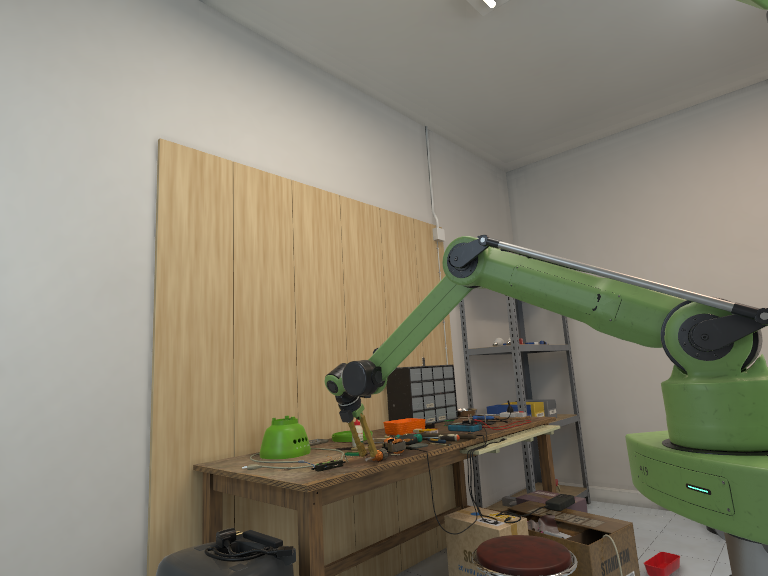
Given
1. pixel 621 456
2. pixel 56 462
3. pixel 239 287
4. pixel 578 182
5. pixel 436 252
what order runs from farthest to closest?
pixel 578 182 → pixel 621 456 → pixel 436 252 → pixel 239 287 → pixel 56 462

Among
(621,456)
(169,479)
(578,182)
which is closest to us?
(169,479)

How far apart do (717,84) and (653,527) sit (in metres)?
2.70

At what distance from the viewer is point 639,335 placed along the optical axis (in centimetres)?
85.3

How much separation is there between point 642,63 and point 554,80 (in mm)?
471

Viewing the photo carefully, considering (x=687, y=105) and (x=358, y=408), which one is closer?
(x=358, y=408)

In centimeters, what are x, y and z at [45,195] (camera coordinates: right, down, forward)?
(-106.8, -29.2, 148.3)

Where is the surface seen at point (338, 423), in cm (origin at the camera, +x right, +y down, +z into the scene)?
(-21.2, 63.1, 218.8)

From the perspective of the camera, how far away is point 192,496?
5.403 ft

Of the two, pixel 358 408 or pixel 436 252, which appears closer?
pixel 358 408

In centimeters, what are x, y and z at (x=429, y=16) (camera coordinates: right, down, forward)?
(21.2, -126.8, 219.4)

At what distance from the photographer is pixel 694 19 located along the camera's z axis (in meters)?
2.32

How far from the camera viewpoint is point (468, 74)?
104.21 inches

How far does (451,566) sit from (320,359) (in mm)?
989

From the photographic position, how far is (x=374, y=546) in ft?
7.02

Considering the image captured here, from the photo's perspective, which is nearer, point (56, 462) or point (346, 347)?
point (56, 462)

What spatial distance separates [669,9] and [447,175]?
1504 mm

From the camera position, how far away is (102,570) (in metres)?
1.43

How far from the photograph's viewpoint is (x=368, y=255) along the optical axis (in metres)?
2.53

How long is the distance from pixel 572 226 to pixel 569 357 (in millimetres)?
996

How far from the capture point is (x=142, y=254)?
1.67 meters

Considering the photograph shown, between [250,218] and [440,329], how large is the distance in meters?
1.40

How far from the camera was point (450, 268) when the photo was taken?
111.8 cm
